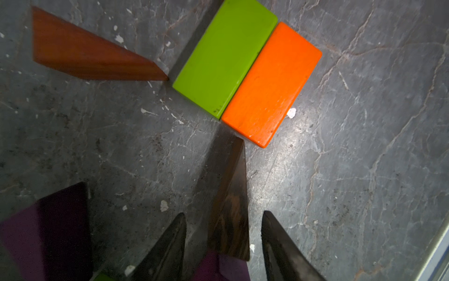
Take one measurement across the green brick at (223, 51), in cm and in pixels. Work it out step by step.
True span ≈ 2.8 cm
Edges: (201, 37), (250, 67)
Span in pixels = √((250 - 201)² + (67 - 37)²) = 57 px
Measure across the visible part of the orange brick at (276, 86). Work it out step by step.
True span ≈ 2.8 cm
Edges: (249, 70), (295, 98)
Span in pixels = √((295 - 249)² + (98 - 70)²) = 54 px
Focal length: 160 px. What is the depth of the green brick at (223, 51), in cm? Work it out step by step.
Distance from the camera = focal length · true span / span in pixels = 160 · 2.8 / 57 = 7.9 cm
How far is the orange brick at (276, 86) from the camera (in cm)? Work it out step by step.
Distance from the camera = focal length · true span / span in pixels = 160 · 2.8 / 54 = 8.3 cm
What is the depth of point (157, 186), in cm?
11.0
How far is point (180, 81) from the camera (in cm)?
8.0
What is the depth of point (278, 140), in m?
0.114
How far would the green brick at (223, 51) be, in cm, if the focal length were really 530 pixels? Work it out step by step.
Distance from the camera = focal length · true span / span in pixels = 530 · 2.8 / 57 = 26.0 cm
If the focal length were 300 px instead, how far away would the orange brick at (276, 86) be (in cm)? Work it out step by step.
Distance from the camera = focal length · true span / span in pixels = 300 · 2.8 / 54 = 15.6 cm
